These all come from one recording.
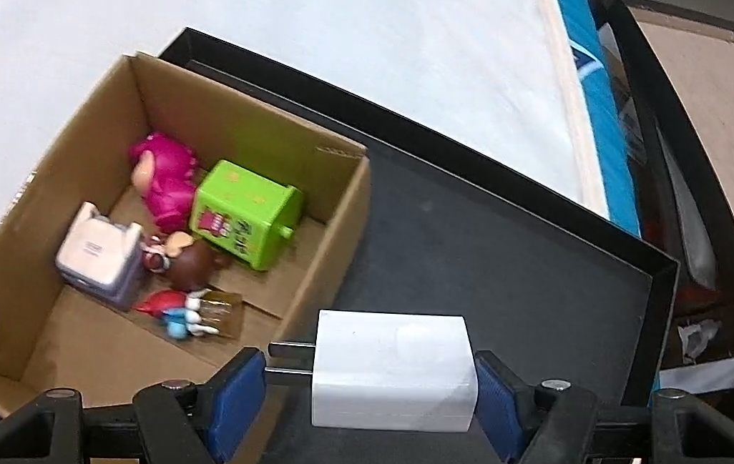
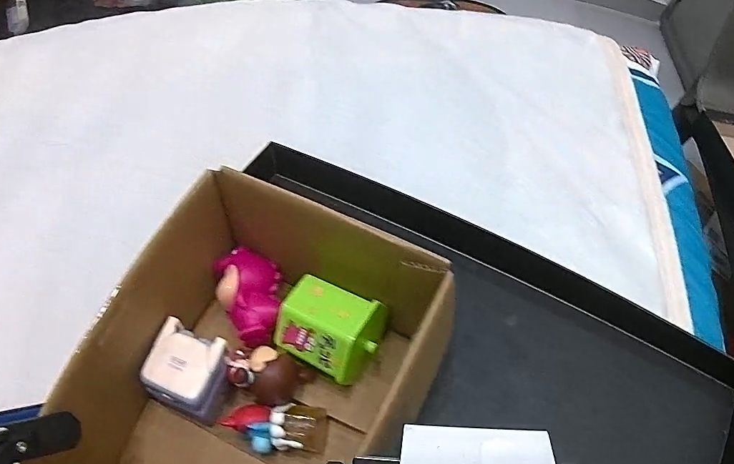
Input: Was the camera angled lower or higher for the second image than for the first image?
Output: higher
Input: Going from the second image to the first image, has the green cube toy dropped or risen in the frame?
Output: risen
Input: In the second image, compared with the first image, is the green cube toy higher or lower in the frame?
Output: lower
